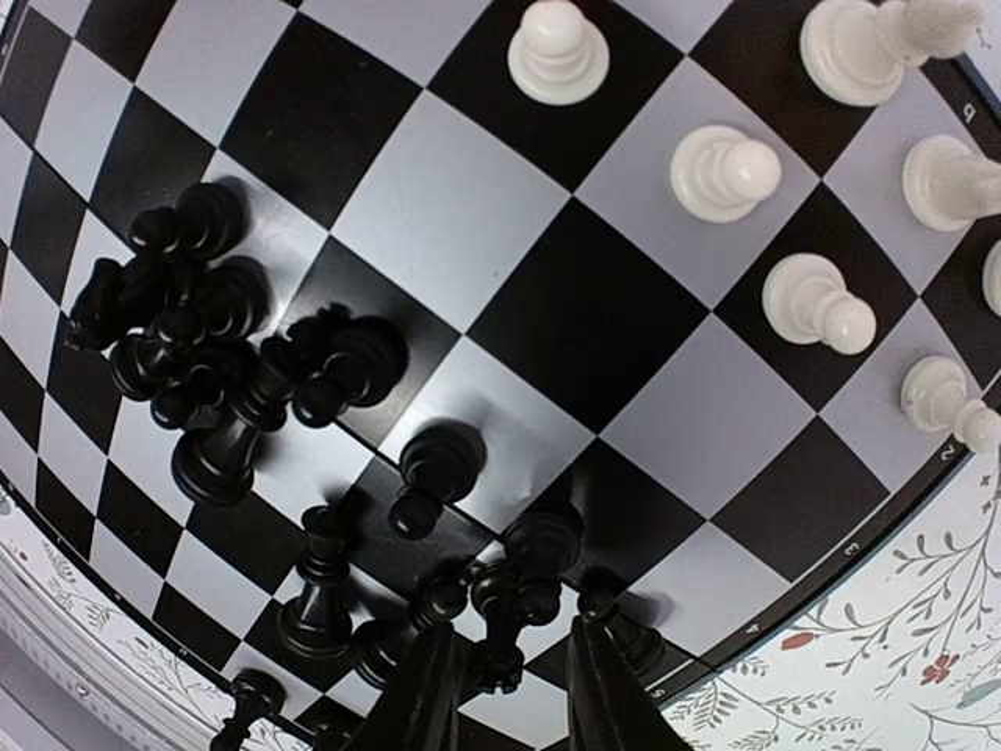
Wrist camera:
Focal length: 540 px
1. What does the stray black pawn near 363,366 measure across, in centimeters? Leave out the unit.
1.4
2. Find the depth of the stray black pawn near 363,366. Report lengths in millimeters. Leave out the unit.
94
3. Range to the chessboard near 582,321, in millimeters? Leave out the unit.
92
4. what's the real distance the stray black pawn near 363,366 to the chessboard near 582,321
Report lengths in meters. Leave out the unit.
0.040
